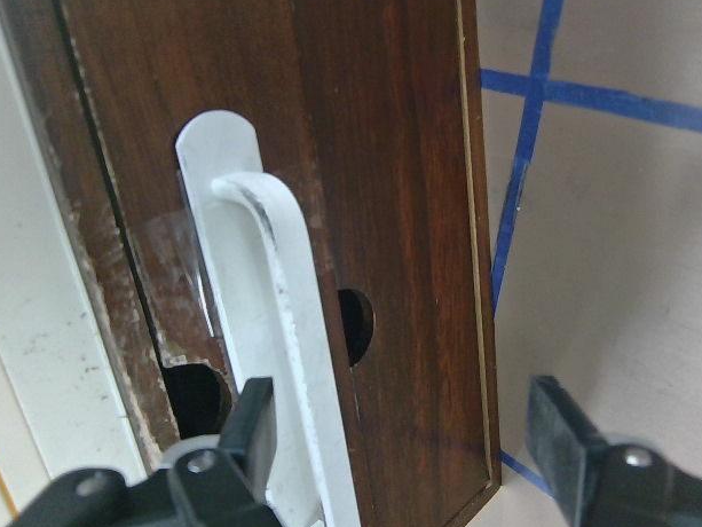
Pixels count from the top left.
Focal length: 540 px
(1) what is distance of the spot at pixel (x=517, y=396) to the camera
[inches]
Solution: 12.8 inches.
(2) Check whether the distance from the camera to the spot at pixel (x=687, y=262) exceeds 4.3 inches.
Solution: Yes
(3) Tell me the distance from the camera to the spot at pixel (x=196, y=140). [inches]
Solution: The spot at pixel (x=196, y=140) sits about 6.8 inches away.
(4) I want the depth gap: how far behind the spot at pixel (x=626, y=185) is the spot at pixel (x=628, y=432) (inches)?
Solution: About 1.6 inches.
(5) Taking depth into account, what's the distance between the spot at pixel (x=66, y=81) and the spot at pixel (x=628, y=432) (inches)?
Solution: Roughly 11.6 inches in a straight line.
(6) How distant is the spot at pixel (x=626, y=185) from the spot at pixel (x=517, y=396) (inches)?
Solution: Close to 5.8 inches.
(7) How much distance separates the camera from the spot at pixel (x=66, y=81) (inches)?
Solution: 5.9 inches or so.
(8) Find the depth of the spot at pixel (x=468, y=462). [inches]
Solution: Maybe 12.8 inches.
